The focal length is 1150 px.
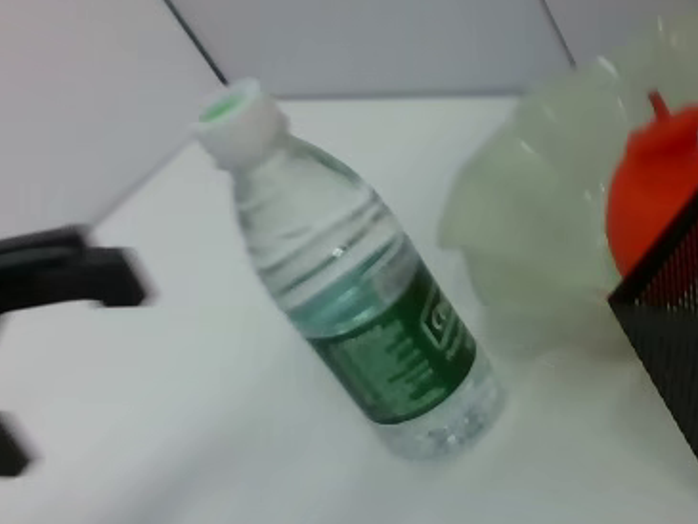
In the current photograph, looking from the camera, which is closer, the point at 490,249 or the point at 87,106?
the point at 490,249

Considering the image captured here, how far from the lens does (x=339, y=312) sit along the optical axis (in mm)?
457

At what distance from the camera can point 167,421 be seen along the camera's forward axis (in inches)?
25.73

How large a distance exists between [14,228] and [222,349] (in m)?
0.317

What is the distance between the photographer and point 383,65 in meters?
0.825

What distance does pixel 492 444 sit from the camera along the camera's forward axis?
0.487 metres

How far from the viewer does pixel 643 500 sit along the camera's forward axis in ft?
1.366

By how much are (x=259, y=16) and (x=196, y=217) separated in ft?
0.523

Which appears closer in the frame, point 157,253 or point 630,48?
point 630,48

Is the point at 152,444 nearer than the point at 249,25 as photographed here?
Yes

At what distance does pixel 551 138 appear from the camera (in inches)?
23.01

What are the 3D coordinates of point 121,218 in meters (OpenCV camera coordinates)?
(-0.179, -0.033, 0.947)

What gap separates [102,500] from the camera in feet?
2.054

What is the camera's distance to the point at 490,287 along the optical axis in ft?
1.605

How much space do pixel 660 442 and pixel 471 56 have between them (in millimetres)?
372

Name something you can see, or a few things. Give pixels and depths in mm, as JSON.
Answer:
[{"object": "bottle", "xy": [371, 314], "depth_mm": 458}]

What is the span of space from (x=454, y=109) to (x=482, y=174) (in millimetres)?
220

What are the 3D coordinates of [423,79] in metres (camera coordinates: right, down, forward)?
(0.051, -0.125, 0.803)
